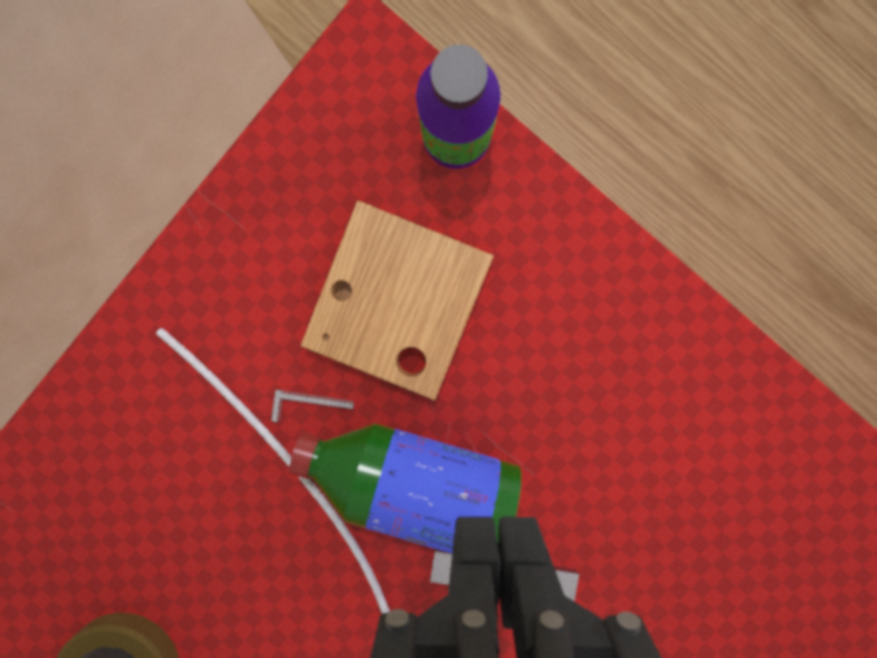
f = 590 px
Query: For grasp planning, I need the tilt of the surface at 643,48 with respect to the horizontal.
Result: 0°
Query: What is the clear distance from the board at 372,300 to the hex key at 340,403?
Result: 26 mm
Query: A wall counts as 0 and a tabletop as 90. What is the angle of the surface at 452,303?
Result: 90°
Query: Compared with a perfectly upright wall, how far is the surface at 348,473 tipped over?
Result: 53°
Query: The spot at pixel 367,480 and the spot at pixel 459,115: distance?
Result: 229 mm
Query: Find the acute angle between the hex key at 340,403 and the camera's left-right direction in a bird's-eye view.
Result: 8°
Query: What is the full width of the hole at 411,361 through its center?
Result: 22 mm
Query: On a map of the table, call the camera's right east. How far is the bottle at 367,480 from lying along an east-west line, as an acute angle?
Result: 16°
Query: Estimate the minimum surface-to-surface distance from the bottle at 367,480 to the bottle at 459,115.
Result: 190 mm
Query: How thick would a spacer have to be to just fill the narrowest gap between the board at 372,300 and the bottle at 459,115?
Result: 48 mm
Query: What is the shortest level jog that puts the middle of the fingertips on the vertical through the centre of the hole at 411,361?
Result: 44 mm
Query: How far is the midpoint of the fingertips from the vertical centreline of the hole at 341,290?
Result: 114 mm
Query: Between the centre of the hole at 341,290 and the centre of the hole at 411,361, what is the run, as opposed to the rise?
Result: 71 mm
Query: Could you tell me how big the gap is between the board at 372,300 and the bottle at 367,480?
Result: 28 mm
